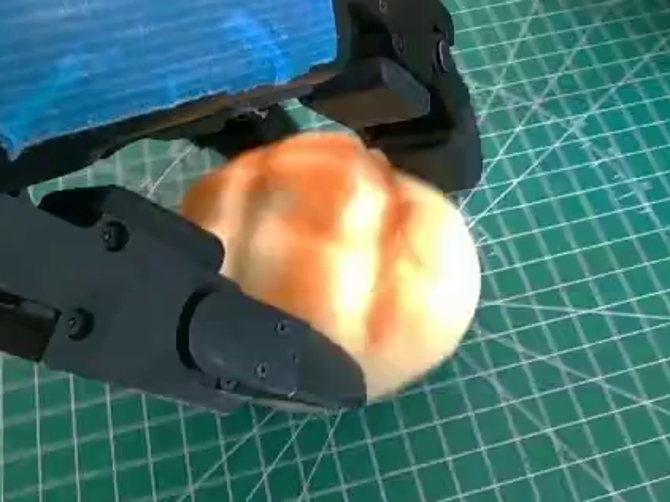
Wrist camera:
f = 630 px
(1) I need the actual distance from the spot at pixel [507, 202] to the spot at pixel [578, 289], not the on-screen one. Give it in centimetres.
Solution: 3.5 cm.
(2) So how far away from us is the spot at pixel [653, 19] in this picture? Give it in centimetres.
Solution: 23.0 cm.
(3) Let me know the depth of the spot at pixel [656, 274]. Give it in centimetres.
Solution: 18.8 cm.
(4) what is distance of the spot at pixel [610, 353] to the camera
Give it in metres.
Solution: 0.177 m.
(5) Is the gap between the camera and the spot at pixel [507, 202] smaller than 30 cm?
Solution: Yes.
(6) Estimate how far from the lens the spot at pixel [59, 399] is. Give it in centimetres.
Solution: 17.6 cm.
